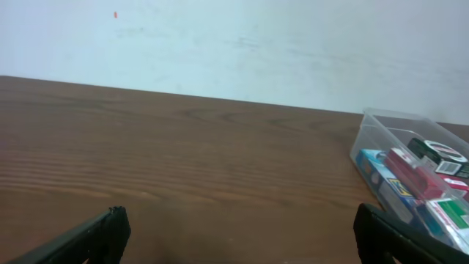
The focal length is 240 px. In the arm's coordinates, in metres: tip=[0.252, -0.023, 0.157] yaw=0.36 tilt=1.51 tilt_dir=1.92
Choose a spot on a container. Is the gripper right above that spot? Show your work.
Container: at (418, 197)
Where the gripper would land: below the image
Error right in the image ≈ 0.264 m
Error up in the image ≈ 0.165 m
Image right, in the arm's axes = (cos(yaw), sin(yaw)) = (cos(0.36), sin(0.36)) = (0.936, 0.352)
Image up, in the arm's axes = (-sin(yaw), cos(yaw)) = (-0.352, 0.936)
Move = error right × image right + error up × image up = 0.264 × (0.936, 0.352) + 0.165 × (-0.352, 0.936) = (0.189, 0.247) m
New position = tip + move = (0.252, -0.023) + (0.189, 0.247) = (0.441, 0.224) m
Length of the move = √(0.189² + 0.247²) = 0.311 m
Lined up (within 0.02 m)? 0.311 ≥ 0.02, so no
